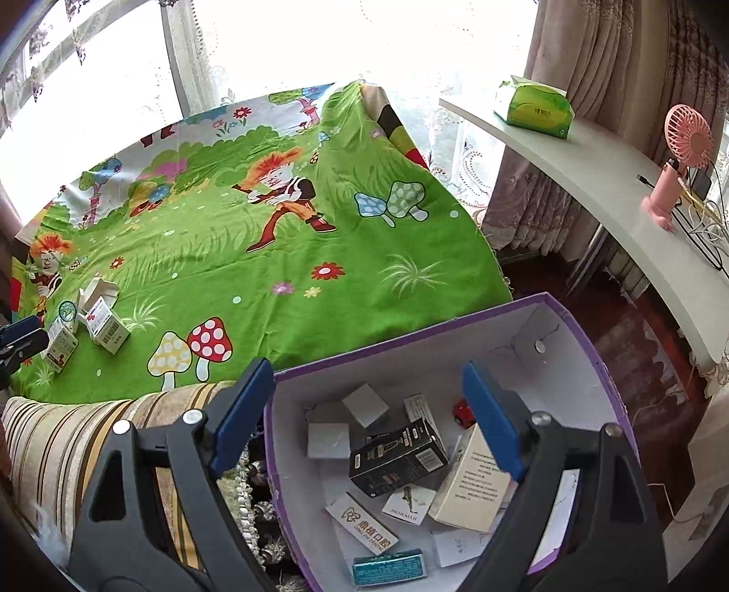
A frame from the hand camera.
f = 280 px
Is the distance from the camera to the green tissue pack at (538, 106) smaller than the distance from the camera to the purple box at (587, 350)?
no

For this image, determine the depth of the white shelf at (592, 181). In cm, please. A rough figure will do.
27 cm

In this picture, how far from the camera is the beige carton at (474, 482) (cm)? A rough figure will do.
17 cm

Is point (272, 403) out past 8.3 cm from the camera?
yes

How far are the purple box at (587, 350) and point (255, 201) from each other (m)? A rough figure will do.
0.49 m

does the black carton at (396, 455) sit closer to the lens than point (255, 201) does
yes

